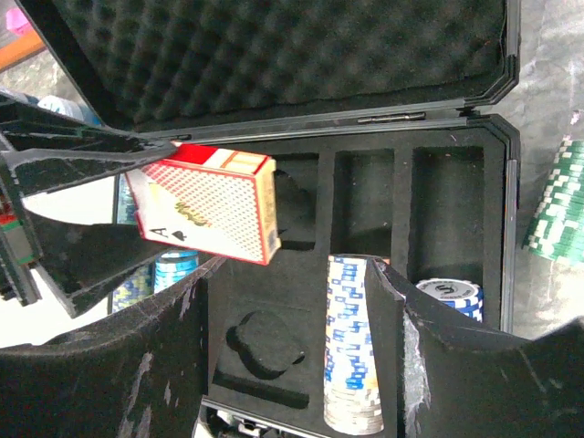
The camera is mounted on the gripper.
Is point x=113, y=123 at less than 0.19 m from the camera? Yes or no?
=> No
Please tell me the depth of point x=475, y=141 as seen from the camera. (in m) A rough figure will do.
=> 0.22 m
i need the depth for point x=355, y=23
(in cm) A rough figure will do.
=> 23 cm
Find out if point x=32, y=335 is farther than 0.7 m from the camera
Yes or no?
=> No
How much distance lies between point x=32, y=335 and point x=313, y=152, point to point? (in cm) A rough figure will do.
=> 48 cm
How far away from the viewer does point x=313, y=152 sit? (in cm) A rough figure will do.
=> 27 cm
